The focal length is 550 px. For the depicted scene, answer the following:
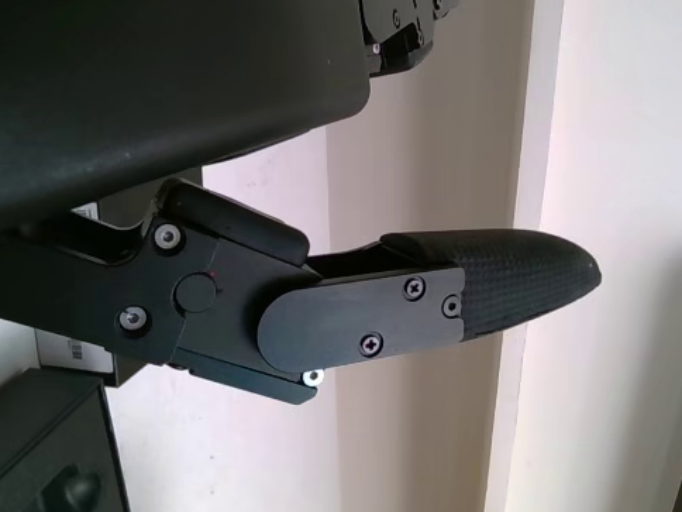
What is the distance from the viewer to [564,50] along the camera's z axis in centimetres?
19.7

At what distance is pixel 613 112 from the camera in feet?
0.657

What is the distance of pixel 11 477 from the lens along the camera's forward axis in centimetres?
8.1

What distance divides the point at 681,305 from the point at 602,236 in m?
0.041

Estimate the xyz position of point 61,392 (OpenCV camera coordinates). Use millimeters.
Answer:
(-49, 24, 95)

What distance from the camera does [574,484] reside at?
0.261m

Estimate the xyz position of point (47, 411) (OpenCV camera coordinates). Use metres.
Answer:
(-0.049, 0.026, 0.091)

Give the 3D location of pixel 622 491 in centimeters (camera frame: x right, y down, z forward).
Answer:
(12.6, 10.6, 25.6)

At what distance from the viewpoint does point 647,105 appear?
0.197 meters

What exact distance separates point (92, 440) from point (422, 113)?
17.1cm

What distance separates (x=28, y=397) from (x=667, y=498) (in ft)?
0.870

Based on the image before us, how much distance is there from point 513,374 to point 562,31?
0.132 m

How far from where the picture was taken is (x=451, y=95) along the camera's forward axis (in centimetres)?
21.6

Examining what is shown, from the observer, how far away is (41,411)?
0.298ft

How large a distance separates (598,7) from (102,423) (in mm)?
198

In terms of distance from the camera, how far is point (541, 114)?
7.69 inches

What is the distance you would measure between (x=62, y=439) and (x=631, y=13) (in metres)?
0.209

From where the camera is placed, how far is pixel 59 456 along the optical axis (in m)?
0.090
